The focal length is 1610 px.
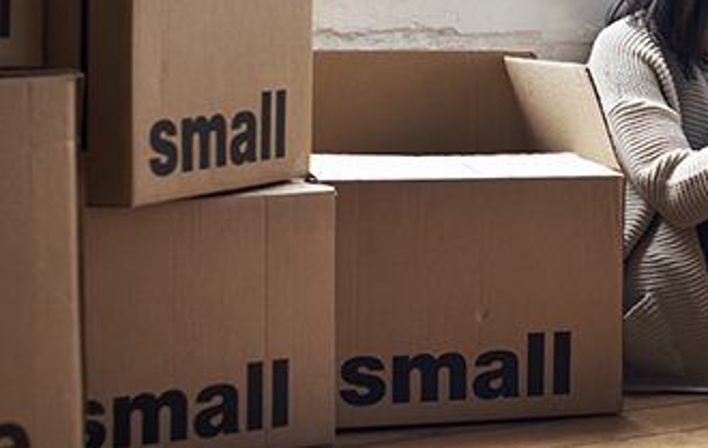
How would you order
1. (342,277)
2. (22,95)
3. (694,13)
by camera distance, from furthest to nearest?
(694,13)
(342,277)
(22,95)

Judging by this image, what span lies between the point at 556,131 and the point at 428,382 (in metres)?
0.47

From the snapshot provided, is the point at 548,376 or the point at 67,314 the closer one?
the point at 67,314

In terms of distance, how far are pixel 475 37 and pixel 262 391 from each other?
0.86 m

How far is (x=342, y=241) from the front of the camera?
2037 millimetres

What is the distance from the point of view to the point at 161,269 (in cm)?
187

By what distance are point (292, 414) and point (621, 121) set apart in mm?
672

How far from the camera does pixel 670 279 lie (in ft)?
7.40

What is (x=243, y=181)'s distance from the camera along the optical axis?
1921 mm

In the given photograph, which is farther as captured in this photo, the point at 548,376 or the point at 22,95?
the point at 548,376

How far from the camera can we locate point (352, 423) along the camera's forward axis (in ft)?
6.83

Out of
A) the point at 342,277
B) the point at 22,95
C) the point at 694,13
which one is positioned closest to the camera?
the point at 22,95

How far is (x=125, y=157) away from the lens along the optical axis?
5.87 ft

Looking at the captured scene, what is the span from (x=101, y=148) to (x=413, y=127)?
2.39ft

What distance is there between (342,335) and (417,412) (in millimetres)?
144

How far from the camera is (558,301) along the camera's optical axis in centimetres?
210

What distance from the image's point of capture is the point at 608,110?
91.4 inches

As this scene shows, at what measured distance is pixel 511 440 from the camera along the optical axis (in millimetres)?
2036

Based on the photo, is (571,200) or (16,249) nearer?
(16,249)

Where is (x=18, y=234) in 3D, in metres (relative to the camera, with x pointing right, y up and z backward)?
(-0.33, -0.01, -1.65)

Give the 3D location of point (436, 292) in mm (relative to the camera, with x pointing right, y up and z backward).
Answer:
(106, -88, -2070)

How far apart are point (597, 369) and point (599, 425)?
0.08m

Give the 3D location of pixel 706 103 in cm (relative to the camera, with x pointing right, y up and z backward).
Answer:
(54, 18, -241)
